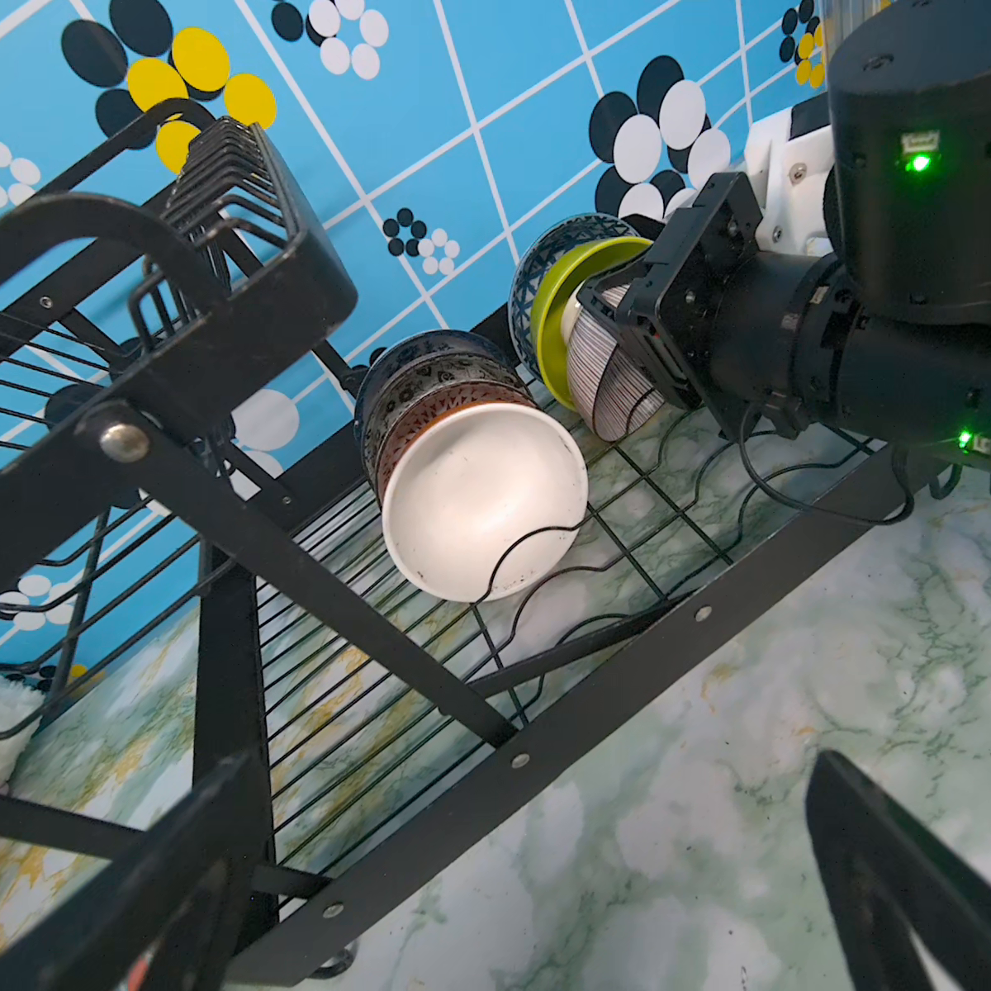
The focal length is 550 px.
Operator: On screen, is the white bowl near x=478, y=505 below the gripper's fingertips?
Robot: No.
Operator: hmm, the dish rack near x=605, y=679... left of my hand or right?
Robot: Right.
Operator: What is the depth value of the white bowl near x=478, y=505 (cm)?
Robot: 35.5 cm.
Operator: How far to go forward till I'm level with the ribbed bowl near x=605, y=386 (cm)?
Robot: 23.9 cm.
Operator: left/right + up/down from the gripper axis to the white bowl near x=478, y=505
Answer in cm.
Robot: 2.9 cm to the left and 9.2 cm down.
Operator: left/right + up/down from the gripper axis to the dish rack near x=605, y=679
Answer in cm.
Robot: 3.4 cm to the right and 8.8 cm down.
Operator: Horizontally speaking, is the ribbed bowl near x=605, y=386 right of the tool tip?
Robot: Yes.
